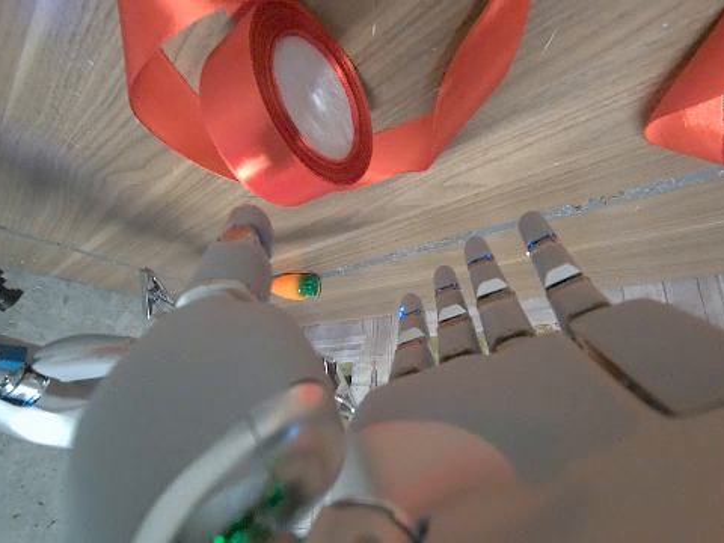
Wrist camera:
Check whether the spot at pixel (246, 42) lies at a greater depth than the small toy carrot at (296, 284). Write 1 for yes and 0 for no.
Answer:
0
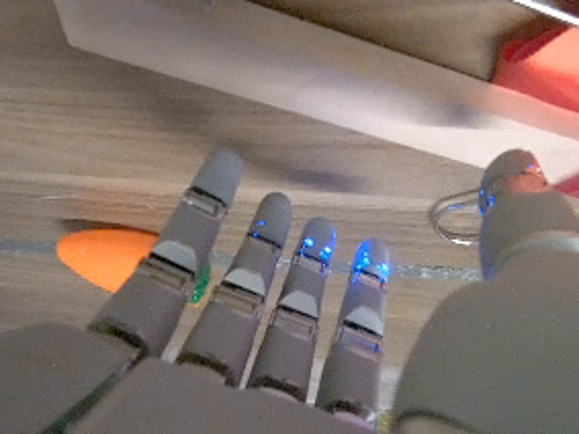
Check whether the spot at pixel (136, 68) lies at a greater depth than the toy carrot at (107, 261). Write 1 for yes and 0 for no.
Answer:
0
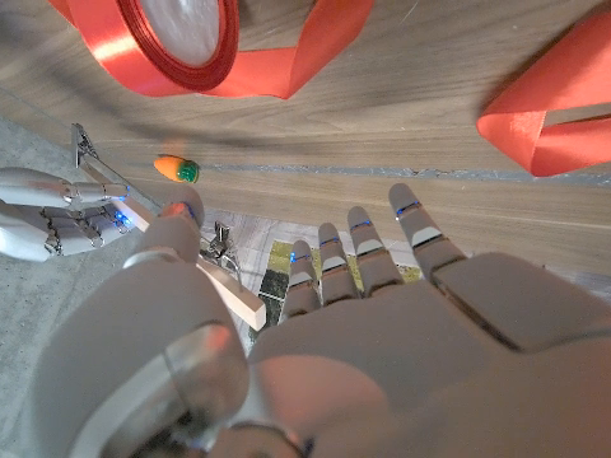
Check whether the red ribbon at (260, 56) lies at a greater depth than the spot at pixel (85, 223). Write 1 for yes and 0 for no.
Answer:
0
